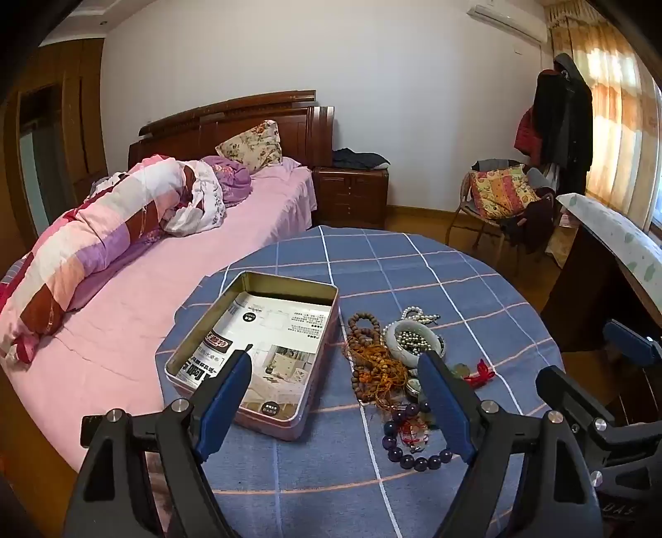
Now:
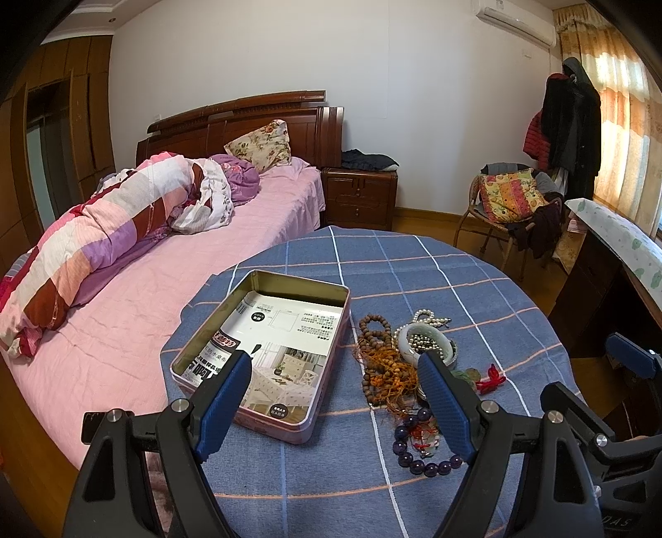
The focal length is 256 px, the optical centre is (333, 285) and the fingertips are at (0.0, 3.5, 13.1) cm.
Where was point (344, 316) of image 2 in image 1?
[333, 315]
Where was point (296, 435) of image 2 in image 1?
[288, 432]
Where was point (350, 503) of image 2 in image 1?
[342, 497]
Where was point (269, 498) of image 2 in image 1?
[263, 494]
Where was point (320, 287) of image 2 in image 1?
[310, 286]
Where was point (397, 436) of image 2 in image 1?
[386, 432]
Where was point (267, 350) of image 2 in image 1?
[259, 349]
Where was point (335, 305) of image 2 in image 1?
[324, 304]
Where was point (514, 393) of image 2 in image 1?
[503, 388]
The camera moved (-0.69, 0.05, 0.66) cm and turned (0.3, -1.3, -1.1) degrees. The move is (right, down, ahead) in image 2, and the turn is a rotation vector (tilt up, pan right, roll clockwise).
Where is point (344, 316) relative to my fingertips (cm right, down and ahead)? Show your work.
Same point in image 1: (333, 315)
Lens distortion: small
With the camera's turn undone = (333, 315) rotated by (-0.3, 1.3, 1.1) degrees = (338, 316)
Shift in x = 338 − 344 = -6 px, too small to triangulate
Depth by eye ≈ 30.9 cm
Right of the camera = (x − centre x) × depth / focal length = (344 − 333) × 30.9 / 256 = 1.3 cm
Down from the camera = (y − centre y) × depth / focal length = (316 − 285) × 30.9 / 256 = 3.7 cm
Offset = (right, down, depth) − fingertips = (1.3, 3.7, 30.9) − (0.0, 3.5, 13.1) = (1.3, 0.2, 17.8) cm
Is that point where the fingertips would close? no
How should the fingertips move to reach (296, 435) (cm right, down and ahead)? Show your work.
Same point in image 1: (288, 432)
Lens distortion: too large to triangulate
Depth by eye ≈ 19.2 cm
Right of the camera ≈ -3.2 cm
Down from the camera ≈ 13.0 cm
Offset = (right, down, depth) − fingertips = (-3.2, 13.0, 19.2) − (0.0, 3.5, 13.1) = (-3.2, 9.5, 6.1) cm
Is that point where the fingertips would close? no
